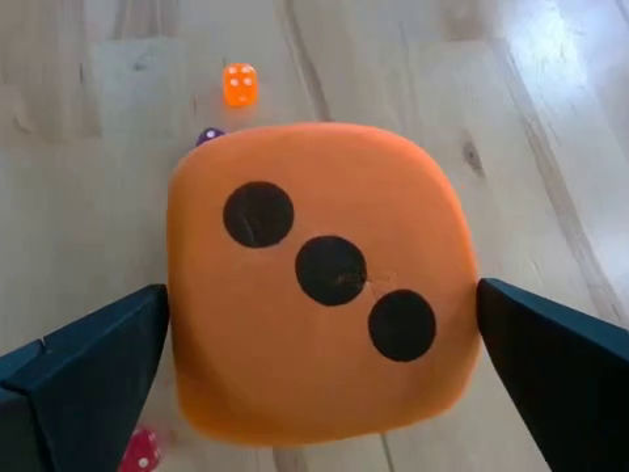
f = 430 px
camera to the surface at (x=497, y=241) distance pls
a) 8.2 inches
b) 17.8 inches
a
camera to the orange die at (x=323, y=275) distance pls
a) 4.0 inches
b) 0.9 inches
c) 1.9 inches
a
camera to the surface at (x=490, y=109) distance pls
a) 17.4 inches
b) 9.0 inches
b
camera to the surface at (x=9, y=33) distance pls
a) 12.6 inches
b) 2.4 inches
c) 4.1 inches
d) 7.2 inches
d
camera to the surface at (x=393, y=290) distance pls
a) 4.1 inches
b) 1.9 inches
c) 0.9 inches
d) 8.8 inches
a
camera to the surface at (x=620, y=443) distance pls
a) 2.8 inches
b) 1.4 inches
a
